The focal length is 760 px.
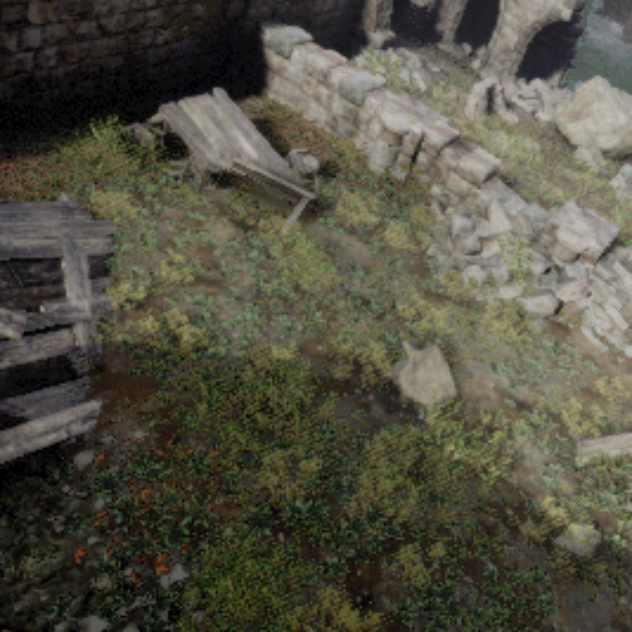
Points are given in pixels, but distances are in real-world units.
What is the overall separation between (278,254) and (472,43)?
18138mm

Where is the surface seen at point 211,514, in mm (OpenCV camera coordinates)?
(-1148, 2299, 9886)

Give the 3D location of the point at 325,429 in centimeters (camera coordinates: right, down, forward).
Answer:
(22, 152, 1111)

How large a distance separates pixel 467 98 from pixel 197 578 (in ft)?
52.5

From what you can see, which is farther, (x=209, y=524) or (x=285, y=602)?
(x=209, y=524)

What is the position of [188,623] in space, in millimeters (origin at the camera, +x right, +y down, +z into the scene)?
(-1254, 3187, 8988)

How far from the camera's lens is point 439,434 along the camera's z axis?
10970 millimetres

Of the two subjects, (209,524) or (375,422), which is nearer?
(209,524)

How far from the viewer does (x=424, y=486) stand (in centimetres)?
1060

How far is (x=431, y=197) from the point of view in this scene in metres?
16.7

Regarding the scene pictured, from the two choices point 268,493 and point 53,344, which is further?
point 53,344

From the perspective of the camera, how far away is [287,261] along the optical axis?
13.9m

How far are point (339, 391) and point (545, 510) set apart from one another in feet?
11.3

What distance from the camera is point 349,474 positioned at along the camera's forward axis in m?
10.7

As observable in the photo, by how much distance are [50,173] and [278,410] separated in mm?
6834

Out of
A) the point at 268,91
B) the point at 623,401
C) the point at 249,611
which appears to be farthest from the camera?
the point at 268,91

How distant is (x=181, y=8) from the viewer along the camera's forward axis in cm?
1650

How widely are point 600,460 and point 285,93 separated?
11506mm

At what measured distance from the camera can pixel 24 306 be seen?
1132 cm

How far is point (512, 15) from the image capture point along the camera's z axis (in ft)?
77.3

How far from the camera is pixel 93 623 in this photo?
347 inches

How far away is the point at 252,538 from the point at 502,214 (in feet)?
28.6

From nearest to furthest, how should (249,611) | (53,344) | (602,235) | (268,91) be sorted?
(249,611), (53,344), (602,235), (268,91)
